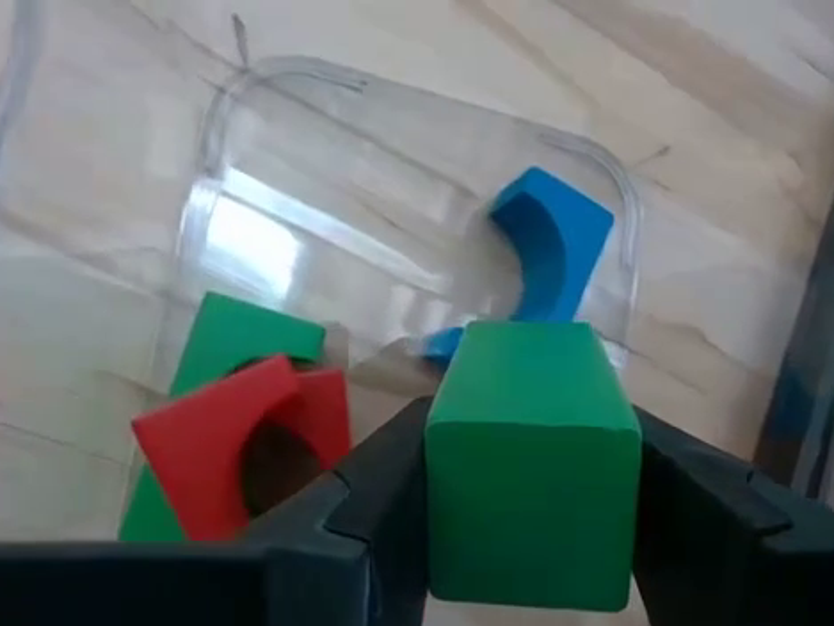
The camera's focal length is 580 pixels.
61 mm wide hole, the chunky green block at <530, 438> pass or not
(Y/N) Y
